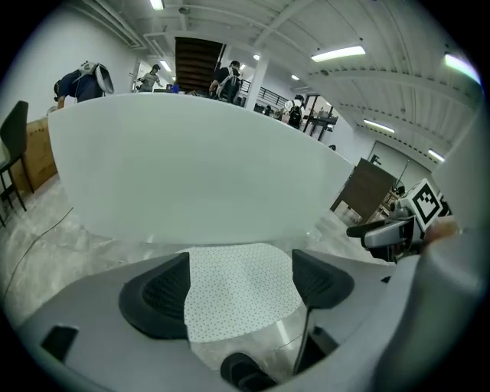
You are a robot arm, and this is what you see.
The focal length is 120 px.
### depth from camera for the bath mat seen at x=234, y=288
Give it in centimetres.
It's about 39.7 centimetres away.

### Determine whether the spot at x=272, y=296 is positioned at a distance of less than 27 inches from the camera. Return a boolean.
True

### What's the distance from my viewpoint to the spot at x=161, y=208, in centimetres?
I'd say 34.8 centimetres.

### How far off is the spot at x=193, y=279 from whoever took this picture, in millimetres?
Depth: 385 millimetres.

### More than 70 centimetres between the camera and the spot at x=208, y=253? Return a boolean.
False

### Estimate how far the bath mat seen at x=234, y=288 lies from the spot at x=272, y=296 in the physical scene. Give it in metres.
Roughly 0.171 metres.

